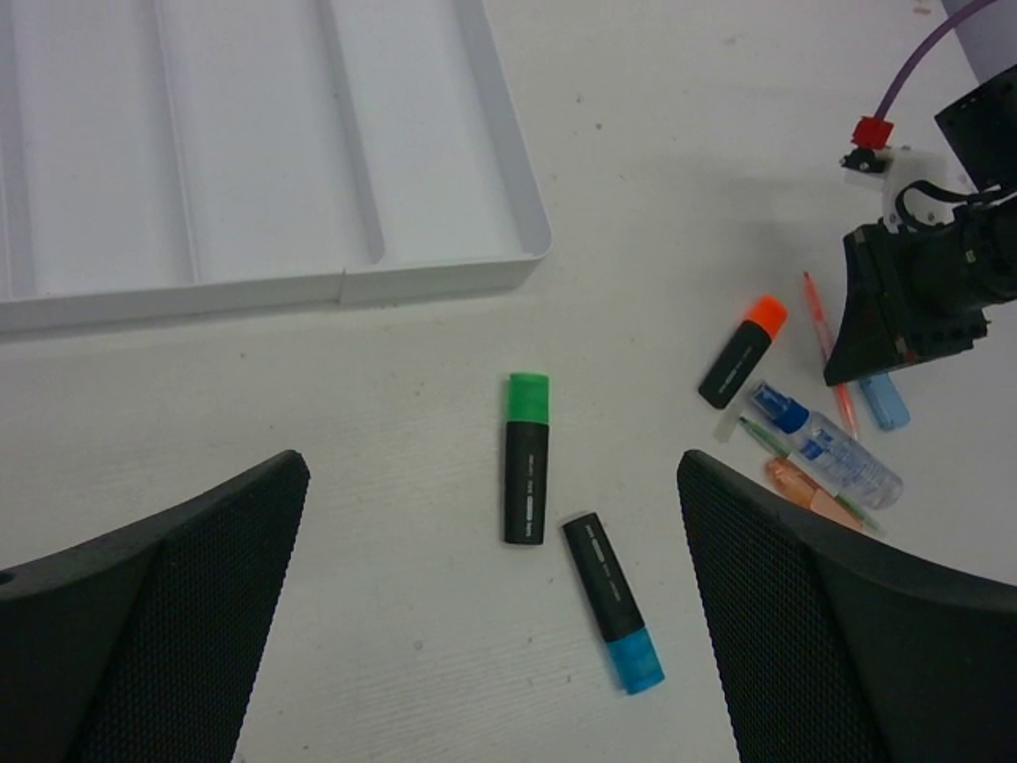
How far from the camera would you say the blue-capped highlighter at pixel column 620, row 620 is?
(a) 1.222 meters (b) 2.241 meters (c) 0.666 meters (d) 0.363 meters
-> d
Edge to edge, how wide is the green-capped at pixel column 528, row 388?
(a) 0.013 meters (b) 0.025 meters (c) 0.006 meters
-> b
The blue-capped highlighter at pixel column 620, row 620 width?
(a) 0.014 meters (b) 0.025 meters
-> b
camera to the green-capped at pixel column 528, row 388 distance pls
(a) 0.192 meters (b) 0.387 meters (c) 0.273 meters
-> b
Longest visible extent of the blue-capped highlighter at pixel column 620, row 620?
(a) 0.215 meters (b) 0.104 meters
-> b
